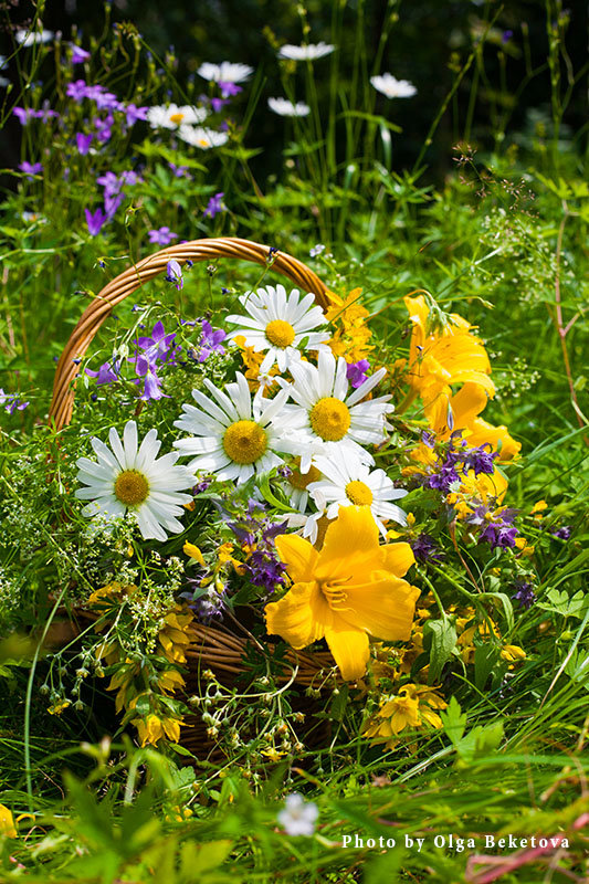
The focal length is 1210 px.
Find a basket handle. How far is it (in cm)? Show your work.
Location: (144, 276)
Edge pixels: (58, 362), (265, 245)
Span in pixels = √((265 − 58)² + (362 − 245)²) = 238 px
True span ≈ 17.0 cm
Depth = focal length × true span ÷ span in pixels = 1210 × 17.0 ÷ 238 = 86.4 cm
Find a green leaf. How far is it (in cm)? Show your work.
Location: (439, 644)
Edge pixels: (432, 683), (441, 620)
Span in pixels = √((441 − 432)² + (683 − 620)²) = 64 px
True span ≈ 4.1 cm
Depth = focal length × true span ÷ span in pixels = 1210 × 4.1 ÷ 64 = 77.5 cm
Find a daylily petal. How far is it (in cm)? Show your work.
Location: (381, 607)
Edge pixels: (335, 608), (414, 608)
Span in pixels = 414 − 335 = 79 px
True span ≈ 5.1 cm
Depth = focal length × true span ÷ span in pixels = 1210 × 5.1 ÷ 79 = 78.1 cm
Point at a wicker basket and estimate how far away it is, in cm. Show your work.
Location: (62, 401)
Edge pixels: (159, 255), (208, 750)
Span in pixels = √((208 − 159)² + (750 − 255)²) = 497 px
True span ≈ 34.9 cm
Depth = focal length × true span ÷ span in pixels = 1210 × 34.9 ÷ 497 = 85.0 cm
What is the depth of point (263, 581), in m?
0.77
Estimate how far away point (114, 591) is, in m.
0.78
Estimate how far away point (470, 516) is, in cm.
81.8
